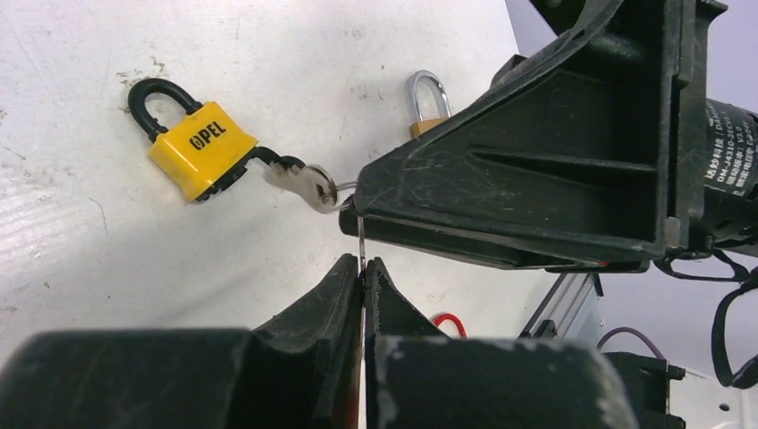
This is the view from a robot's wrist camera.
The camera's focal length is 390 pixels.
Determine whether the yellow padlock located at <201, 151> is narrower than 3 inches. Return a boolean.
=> true
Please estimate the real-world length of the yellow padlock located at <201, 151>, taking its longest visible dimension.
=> 6.8 centimetres
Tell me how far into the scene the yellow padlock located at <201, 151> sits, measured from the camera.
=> 20.0 centimetres
